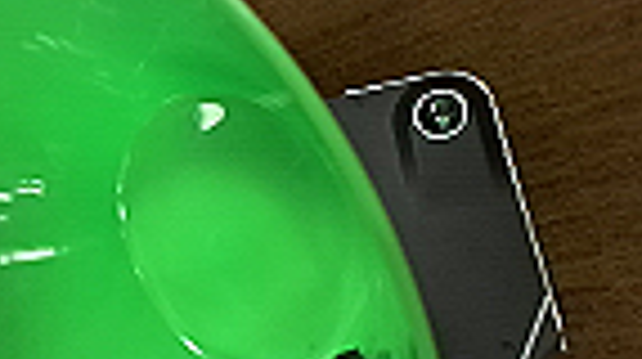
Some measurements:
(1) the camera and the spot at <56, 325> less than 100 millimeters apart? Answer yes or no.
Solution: No
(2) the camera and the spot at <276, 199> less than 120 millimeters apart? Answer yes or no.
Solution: No
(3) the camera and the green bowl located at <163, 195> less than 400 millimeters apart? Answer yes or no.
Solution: Yes
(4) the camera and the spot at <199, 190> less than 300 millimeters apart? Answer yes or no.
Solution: Yes
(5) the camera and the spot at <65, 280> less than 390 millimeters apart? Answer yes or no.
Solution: Yes
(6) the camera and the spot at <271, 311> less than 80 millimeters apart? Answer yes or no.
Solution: No
